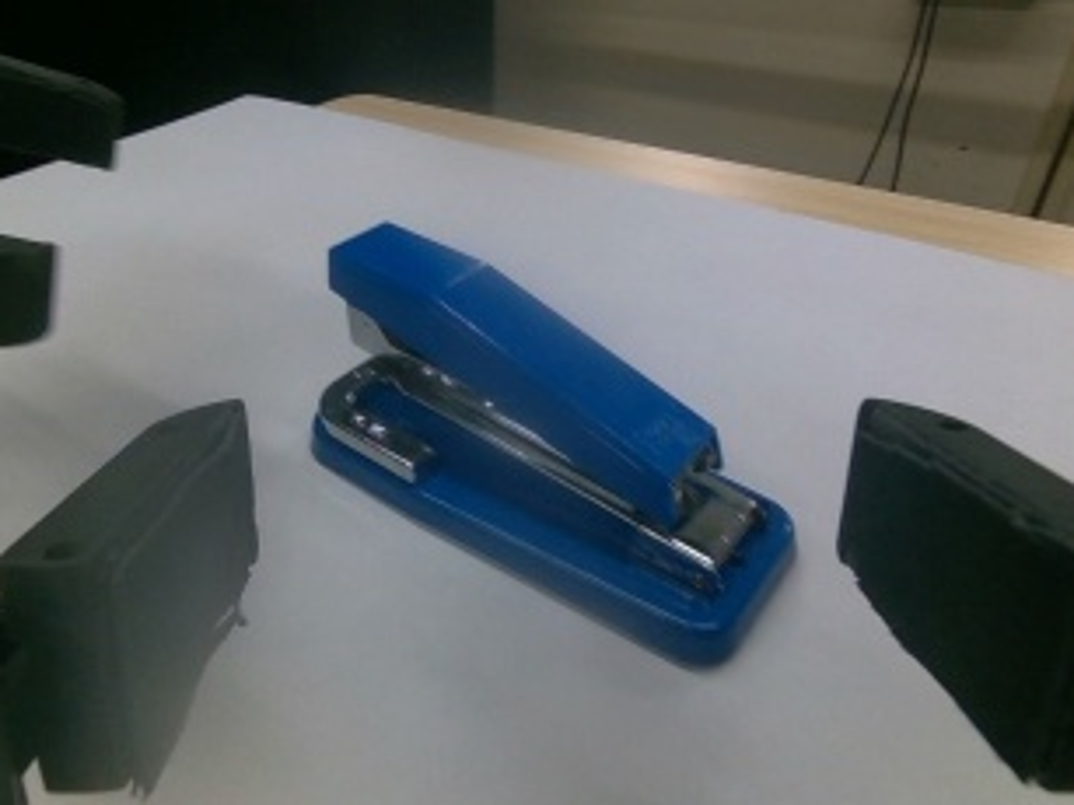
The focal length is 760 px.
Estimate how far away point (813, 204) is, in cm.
39.4
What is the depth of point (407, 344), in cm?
19.8
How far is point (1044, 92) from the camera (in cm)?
112.6
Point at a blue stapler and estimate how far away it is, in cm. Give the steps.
Pixel: (495, 425)
Edges: (355, 334), (772, 585)
Apparent size = sqrt((772 - 355)^2 + (585 - 334)^2) = 487 px
Actual size ≈ 12.8 cm
Distance from the camera = focal length * actual size / apparent size = 760 * 12.8 / 487 = 20.0 cm
